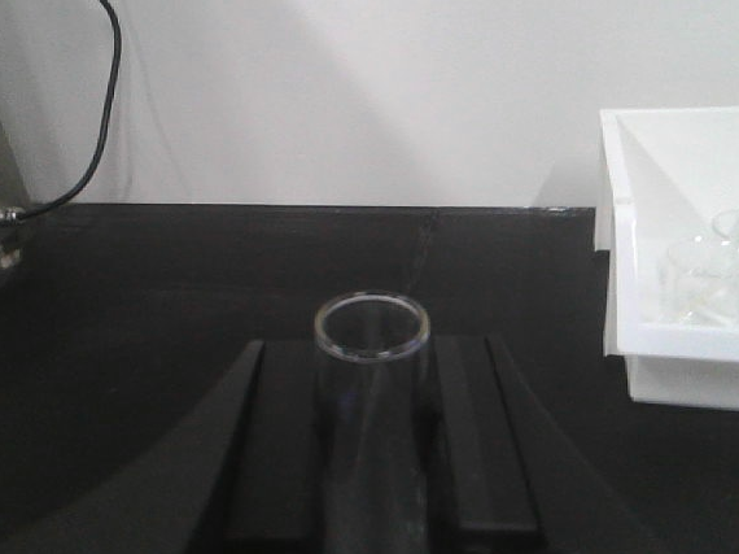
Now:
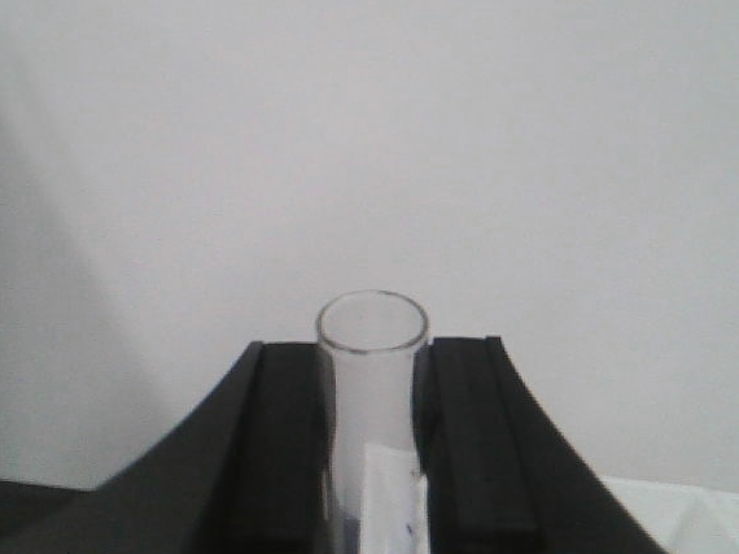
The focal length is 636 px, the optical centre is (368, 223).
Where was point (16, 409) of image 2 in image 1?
[247, 153]
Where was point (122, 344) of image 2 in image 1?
[326, 75]
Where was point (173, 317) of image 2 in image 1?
[368, 37]
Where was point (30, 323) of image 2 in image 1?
[240, 69]
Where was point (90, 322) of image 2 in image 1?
[292, 58]
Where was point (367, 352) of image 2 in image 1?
moved
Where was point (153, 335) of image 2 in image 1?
[353, 60]
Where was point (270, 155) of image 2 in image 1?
out of view
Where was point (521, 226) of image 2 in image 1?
out of view
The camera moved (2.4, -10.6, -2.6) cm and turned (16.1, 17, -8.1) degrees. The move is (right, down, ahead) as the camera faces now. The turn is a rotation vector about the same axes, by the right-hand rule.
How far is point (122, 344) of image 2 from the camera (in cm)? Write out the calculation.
In image 1: (326, 75)
Lens distortion: small
Corrected for the turn = (326, 75) rotated by (-16.1, -17, 8.1) degrees = (140, 235)
Disparity in y = 235 − 344 = -109 px
Pixels from centre = 235 − 223 = 12 px
Depth = (focal length × move down − pixels from centre × move ahead) / disparity = (636 × (-10.6) − 12 × (-2.6)) / (-109) = (-6741.6 − (-31.2)) / (-109) = -6710.4 / (-109) = 61.6 cm
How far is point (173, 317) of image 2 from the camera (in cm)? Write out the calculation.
In image 1: (368, 37)
Lens distortion: small
Corrected for the turn = (368, 37) rotated by (-16.1, -17, 8.1) degrees = (191, 206)
Disparity in y = 206 − 317 = -111 px
Pixels from centre = 206 − 223 = -17 px
Depth = (focal length × move down − pixels from centre × move ahead) / disparity = (636 × (-10.6) − (-17) × (-2.6)) / (-111) = (-6741.6 − 44.2) / (-111) = -6785.8 / (-111) = 61.1 cm
